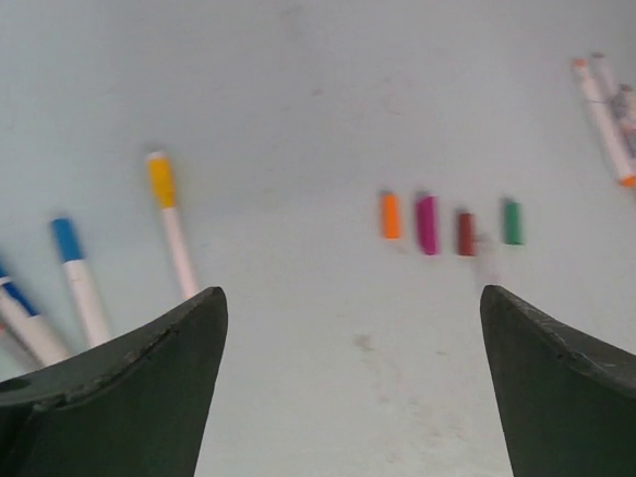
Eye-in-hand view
distance camera the surface at (448, 230)
(A) 17.7 centimetres
(B) 33.8 centimetres
=> (B)
is the surface at (91, 250) closer than 70 centimetres to the camera
(A) Yes
(B) No
=> (A)
camera to the surface at (296, 214) distance pls
(A) 33.7 centimetres
(B) 49.8 centimetres
=> (A)
Along the viewing direction, how far away is the surface at (328, 221)?
(A) 33.7 centimetres
(B) 54.0 centimetres
=> (A)
What's the as-the-crow-flies distance from the surface at (299, 219) to the surface at (14, 202)?
(A) 19.0 centimetres
(B) 10.5 centimetres
(C) 5.8 centimetres
=> (A)
Give me the range from the camera to the surface at (299, 219).
(A) 17.6 centimetres
(B) 33.6 centimetres
=> (B)
